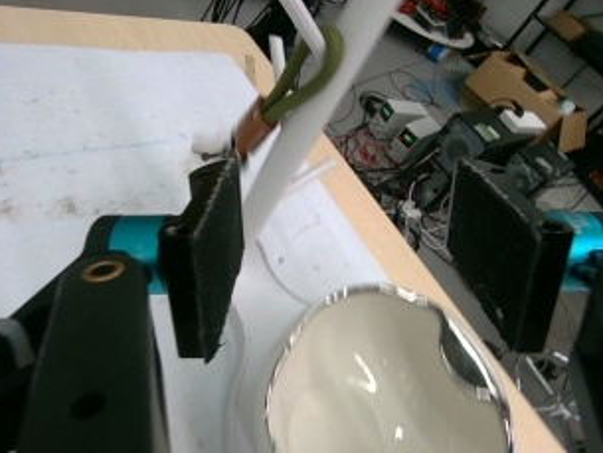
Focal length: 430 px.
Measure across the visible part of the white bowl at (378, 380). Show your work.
Real size: about 11.1 cm
Opposite edges: (273, 367), (493, 367)
Size in the image = 493 - 273 = 220 px
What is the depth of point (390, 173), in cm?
172.2
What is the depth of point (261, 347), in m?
0.279
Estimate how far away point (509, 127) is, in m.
1.413
